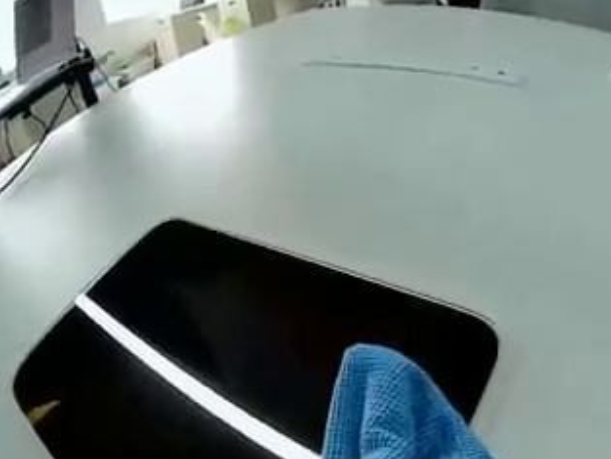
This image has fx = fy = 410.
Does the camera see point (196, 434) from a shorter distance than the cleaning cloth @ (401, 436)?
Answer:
No.
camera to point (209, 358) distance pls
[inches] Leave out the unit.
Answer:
6.8
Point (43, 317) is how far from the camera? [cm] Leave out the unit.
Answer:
23.4
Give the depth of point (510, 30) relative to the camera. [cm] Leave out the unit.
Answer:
63.4
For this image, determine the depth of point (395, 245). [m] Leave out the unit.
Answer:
0.211
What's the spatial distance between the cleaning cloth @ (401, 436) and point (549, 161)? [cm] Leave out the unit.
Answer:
24.0
